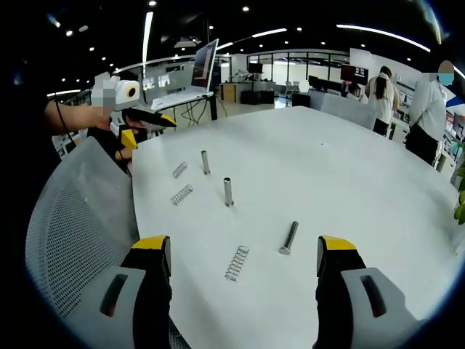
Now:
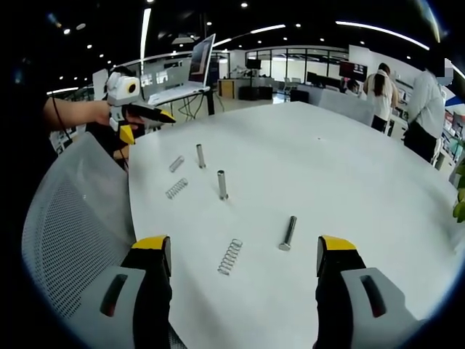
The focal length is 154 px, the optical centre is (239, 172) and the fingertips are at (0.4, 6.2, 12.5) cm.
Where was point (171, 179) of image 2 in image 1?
[175, 186]
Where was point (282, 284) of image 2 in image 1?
[284, 288]
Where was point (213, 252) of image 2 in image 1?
[217, 258]
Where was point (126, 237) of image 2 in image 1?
[129, 241]
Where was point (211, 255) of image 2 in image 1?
[215, 260]
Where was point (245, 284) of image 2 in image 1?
[246, 288]
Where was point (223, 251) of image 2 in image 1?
[230, 257]
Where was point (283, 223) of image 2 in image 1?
[284, 228]
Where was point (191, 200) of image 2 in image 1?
[196, 206]
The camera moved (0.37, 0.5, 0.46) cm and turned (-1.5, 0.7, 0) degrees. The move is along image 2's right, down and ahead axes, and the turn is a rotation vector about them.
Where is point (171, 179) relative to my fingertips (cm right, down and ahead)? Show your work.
Same point in image 1: (175, 186)
Lens distortion: small
Corrected for the turn = (175, 186) rotated by (1.5, -0.7, 0) degrees = (173, 182)
Shift in y = 182 − 179 = 3 px, too small to triangulate
Depth by eye ≈ 32.6 cm
Right of the camera ≈ -15.5 cm
Down from the camera ≈ 1.7 cm
From the fingertips = (right, down, depth) − fingertips = (-15.5, 1.7, 32.6) − (0.4, 6.2, 12.5) = (-15.9, -4.5, 20.1) cm
Would closing now pinch that exact spot? no
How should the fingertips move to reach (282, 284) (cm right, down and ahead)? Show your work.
Same point in image 1: (284, 288)
Lens distortion: too large to triangulate
Depth by eye ≈ 15.0 cm
Right of the camera ≈ 5.5 cm
Down from the camera ≈ 14.1 cm
From the fingertips = (right, down, depth) − fingertips = (5.5, 14.1, 15.0) − (0.4, 6.2, 12.5) = (5.1, 7.9, 2.5) cm
Would closing now pinch that exact spot? no
